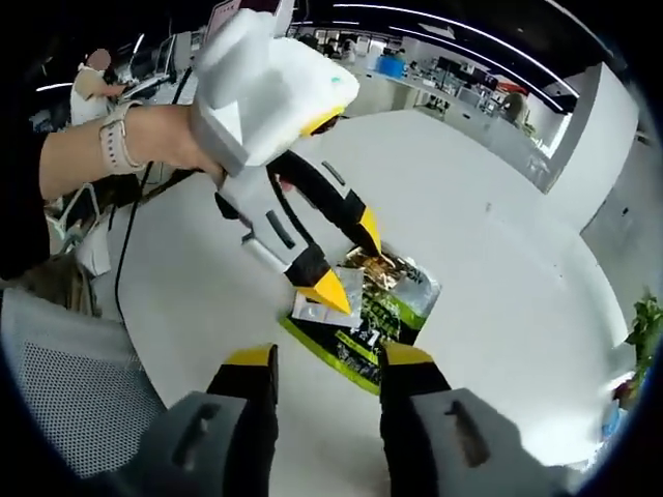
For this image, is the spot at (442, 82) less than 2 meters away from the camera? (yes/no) No
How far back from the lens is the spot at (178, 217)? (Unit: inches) 10.0 inches or so.
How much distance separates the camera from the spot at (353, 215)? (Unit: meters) Close to 0.178 meters.
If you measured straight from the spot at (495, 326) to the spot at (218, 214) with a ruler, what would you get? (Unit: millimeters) Looks like 393 millimeters.
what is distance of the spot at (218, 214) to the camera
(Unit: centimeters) The camera is 26.5 centimeters from the spot at (218, 214).
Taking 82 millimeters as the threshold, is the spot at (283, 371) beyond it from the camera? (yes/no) Yes
